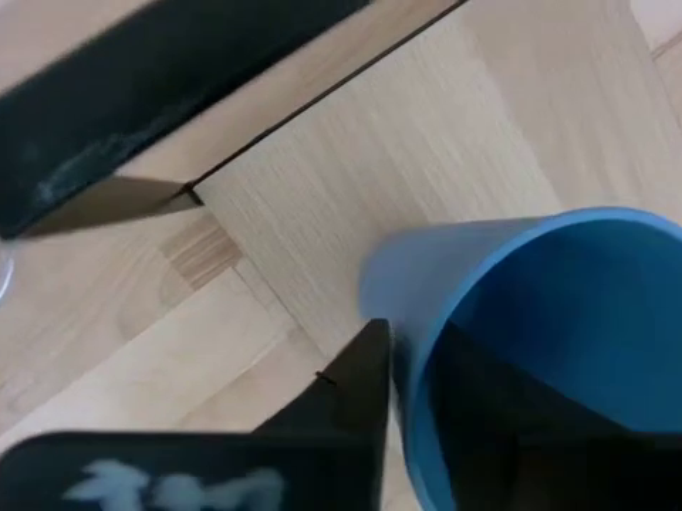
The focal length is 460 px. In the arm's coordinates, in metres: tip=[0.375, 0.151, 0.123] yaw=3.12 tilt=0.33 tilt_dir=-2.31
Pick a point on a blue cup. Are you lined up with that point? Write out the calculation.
Blue cup: at (588, 290)
Where the gripper would land: (343, 280)
Offset right in the picture ~ 0.063 m
Offset up in the picture ~ 0.005 m (measured in the arm's xy plane; from this camera angle, the point appears below the landing spot)
Picture right, in the arm's axes = (cos(yaw), sin(yaw)) = (cos(3.12), sin(3.12)) = (-1.000, 0.022)
Picture up, in the arm's axes = (-sin(yaw), cos(yaw)) = (-0.022, -1.000)
Move = offset right * picture right + offset up * picture up = 0.063 * (-1.000, 0.022) + 0.005 * (-0.022, -1.000) = (-0.063, -0.004) m
New position = tip + move = (0.375, 0.151) + (-0.063, -0.004) = (0.312, 0.147) m
Distance to move = sqrt((-0.063)**2 + (-0.004)**2) = 0.063 m
Lined up (within 0.02 m)? 0.063 >= 0.02, so no
